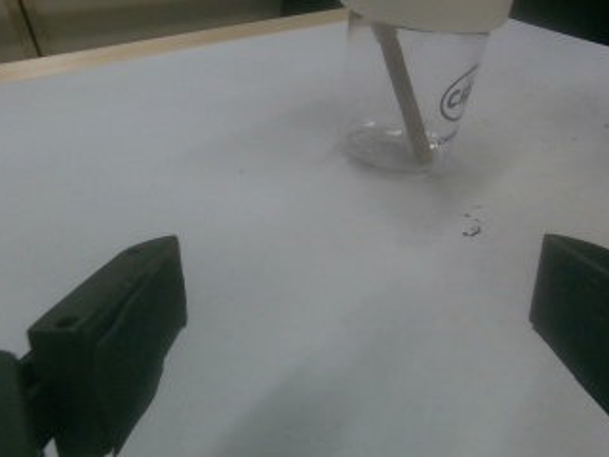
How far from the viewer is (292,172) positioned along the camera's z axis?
243mm

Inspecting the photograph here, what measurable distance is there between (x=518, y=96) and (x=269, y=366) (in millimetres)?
321

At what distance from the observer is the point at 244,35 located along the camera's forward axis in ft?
1.579

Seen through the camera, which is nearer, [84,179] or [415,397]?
[415,397]

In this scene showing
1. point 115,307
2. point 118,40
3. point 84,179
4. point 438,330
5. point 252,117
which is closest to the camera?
point 115,307

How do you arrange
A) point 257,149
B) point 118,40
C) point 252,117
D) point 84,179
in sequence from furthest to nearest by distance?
point 118,40 > point 252,117 > point 257,149 > point 84,179

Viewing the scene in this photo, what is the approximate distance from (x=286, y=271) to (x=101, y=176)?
4.82 inches

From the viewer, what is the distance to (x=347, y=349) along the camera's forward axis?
0.158 metres

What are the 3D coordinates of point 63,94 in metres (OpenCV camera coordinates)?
(-0.171, -0.095, 0.297)

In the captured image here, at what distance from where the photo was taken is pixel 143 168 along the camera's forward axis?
0.237 m

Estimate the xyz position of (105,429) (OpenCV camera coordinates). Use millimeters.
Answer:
(-30, 31, 64)

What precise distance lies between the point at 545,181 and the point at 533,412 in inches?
6.25

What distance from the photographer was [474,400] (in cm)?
14.5

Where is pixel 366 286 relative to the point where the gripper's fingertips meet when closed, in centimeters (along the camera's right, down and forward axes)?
(1.4, 1.8, 6.9)

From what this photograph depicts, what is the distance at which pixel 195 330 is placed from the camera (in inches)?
6.34

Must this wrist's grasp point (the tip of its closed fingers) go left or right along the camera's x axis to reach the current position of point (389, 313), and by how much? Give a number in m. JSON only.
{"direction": "right", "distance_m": 0.022}

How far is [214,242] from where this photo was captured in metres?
0.197

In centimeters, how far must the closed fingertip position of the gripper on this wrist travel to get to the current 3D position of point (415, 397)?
6.7

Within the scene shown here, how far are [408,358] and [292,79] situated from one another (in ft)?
0.846

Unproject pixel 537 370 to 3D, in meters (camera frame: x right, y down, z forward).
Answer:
(0.090, 0.054, 0.155)

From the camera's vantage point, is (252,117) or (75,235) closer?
(75,235)

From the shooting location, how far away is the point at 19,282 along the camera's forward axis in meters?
0.174

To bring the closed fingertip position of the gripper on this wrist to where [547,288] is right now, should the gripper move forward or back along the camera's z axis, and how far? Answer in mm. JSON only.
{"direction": "back", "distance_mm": 26}

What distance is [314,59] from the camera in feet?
1.229

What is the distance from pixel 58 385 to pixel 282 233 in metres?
0.147

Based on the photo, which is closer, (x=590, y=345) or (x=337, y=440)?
(x=590, y=345)

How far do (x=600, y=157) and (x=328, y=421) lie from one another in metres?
0.268
